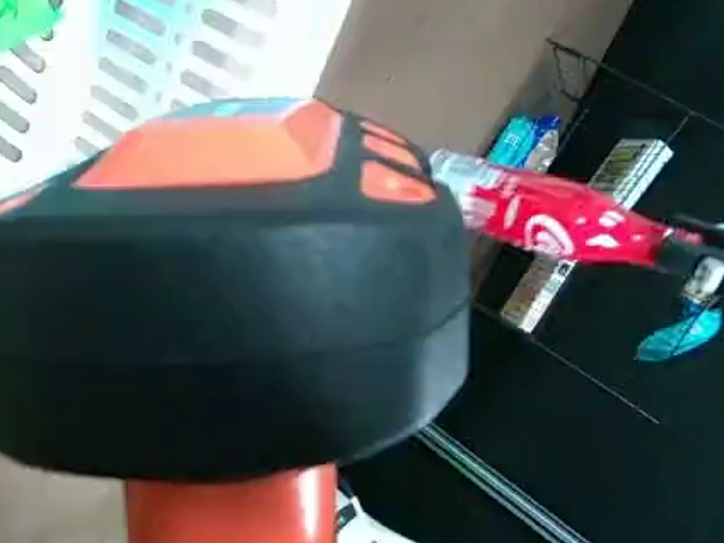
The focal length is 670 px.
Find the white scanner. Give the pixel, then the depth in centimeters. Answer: I don't see the white scanner anywhere in the frame.
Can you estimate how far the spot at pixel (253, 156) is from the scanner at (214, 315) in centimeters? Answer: 3cm
